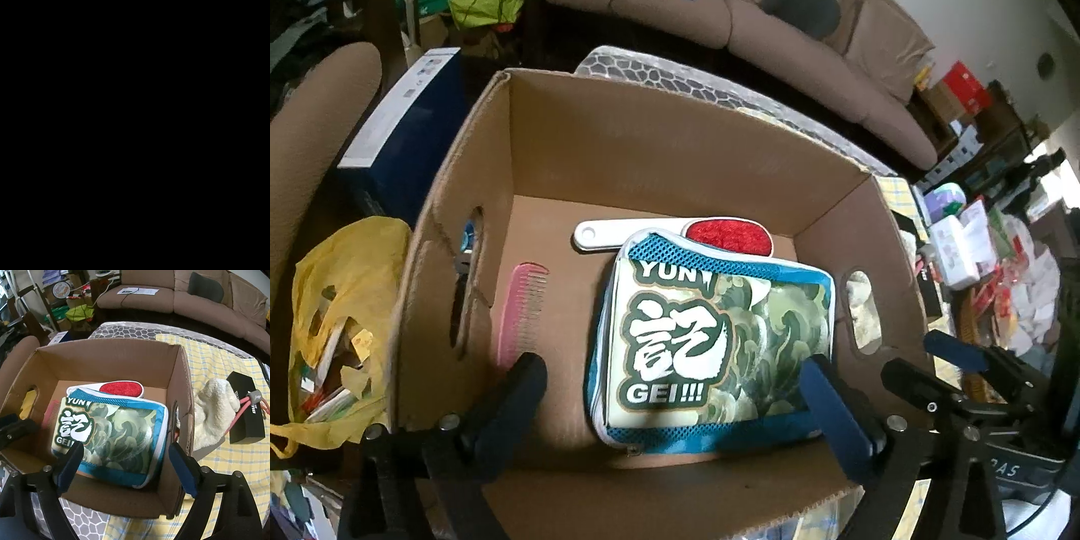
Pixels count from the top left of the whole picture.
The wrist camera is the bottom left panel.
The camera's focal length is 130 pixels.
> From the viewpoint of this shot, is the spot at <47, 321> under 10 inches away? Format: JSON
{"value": false}
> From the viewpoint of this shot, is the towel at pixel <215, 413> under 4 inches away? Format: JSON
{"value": false}
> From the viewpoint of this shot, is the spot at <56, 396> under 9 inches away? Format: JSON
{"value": false}
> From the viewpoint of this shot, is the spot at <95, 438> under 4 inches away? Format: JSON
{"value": false}
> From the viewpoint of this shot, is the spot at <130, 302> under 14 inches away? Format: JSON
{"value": false}
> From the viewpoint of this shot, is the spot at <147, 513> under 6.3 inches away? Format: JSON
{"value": true}
